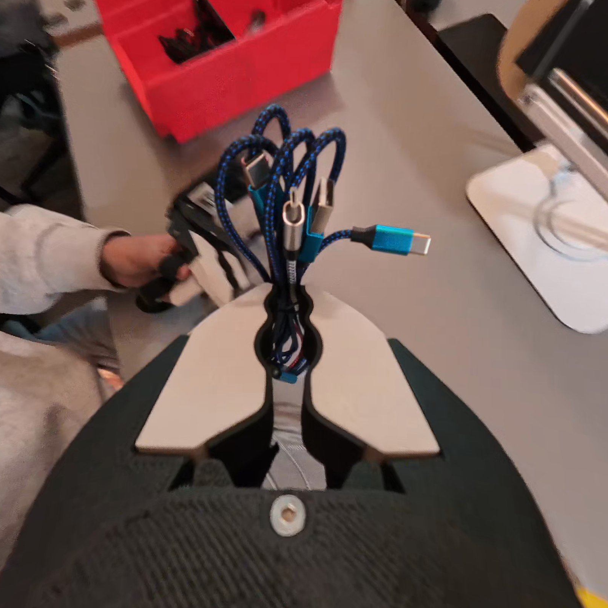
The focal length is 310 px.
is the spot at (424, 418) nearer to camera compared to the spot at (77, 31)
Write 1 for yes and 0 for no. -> 1
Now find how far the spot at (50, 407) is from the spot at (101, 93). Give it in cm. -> 49.0 cm
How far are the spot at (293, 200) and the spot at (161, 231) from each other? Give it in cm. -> 36.3 cm
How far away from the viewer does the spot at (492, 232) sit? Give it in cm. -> 38.9 cm
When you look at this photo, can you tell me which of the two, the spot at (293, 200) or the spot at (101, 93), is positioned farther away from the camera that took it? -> the spot at (101, 93)
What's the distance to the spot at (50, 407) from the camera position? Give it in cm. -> 33.5 cm
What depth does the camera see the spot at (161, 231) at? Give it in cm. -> 40.3 cm
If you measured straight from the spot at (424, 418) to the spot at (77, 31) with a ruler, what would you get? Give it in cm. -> 81.3 cm
